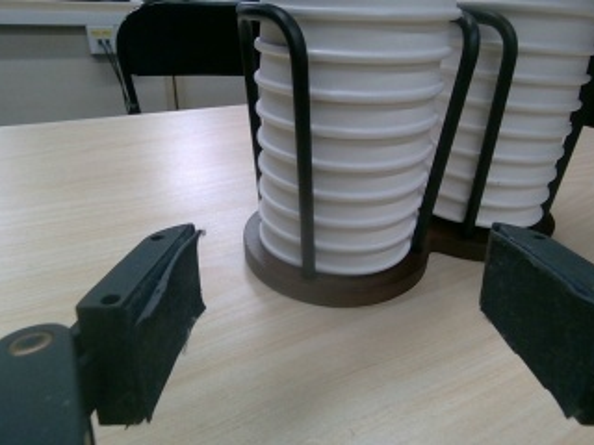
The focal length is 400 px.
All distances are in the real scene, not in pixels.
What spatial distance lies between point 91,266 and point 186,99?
1.41m

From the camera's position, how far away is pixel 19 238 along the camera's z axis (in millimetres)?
238

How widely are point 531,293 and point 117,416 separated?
3.20 inches

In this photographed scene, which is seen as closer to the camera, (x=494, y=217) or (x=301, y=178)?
(x=301, y=178)

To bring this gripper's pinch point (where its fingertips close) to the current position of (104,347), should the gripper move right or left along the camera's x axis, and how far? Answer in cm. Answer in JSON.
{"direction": "left", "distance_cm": 4.2}

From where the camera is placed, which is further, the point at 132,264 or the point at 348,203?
the point at 348,203

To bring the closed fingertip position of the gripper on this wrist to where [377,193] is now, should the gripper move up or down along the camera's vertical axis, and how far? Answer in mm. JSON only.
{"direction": "up", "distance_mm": 19}

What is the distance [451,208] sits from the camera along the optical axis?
23.4 centimetres

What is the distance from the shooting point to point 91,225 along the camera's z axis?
0.25 meters

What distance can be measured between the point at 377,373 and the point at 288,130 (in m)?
0.11

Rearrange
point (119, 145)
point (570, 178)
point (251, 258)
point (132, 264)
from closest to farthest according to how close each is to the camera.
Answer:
point (132, 264)
point (251, 258)
point (570, 178)
point (119, 145)

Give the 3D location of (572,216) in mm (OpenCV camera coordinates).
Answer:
(200, -5, 288)

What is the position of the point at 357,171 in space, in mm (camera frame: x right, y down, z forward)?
(25, -21, 168)

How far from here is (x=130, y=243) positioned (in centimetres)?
23.8

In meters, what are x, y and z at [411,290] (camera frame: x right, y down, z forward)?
(0.059, 0.035, 0.209)

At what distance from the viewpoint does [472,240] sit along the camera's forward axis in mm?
231

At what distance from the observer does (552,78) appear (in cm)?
19.3

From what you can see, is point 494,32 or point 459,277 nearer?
point 494,32

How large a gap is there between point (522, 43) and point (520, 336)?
161 millimetres

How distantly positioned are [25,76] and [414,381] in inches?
63.09

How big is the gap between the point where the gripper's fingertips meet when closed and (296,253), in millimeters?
88

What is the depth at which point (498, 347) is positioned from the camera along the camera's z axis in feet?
0.58

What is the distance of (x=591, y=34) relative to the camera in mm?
192

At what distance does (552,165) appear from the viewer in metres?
0.22

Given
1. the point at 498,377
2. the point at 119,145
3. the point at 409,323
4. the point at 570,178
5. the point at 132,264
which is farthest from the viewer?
the point at 119,145

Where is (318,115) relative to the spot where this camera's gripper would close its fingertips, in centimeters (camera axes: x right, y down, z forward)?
(-0.3, -4.9, 4.8)

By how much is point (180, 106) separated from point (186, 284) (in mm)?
1540
